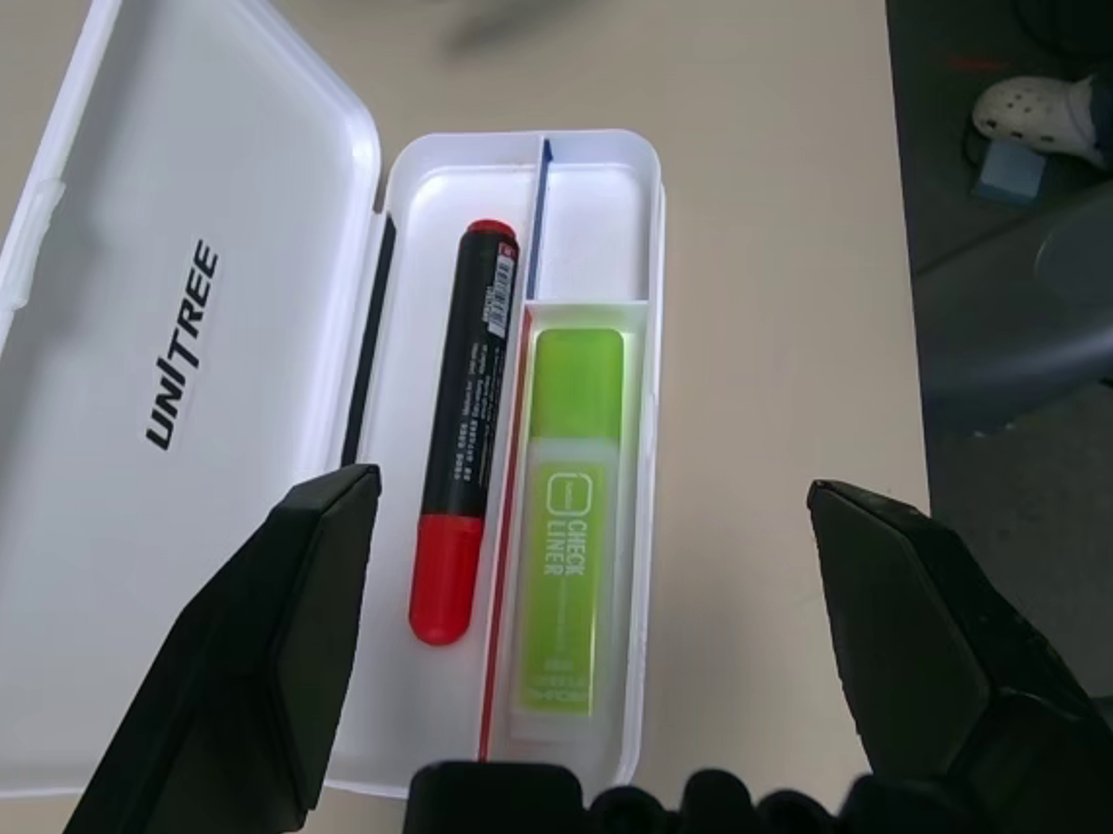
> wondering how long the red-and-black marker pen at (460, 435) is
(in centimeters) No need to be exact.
12 centimeters.
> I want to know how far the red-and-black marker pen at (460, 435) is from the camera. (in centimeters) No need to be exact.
21 centimeters.
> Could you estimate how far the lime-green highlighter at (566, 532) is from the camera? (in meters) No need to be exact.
0.20 meters.
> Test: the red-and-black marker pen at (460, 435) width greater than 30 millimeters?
No.
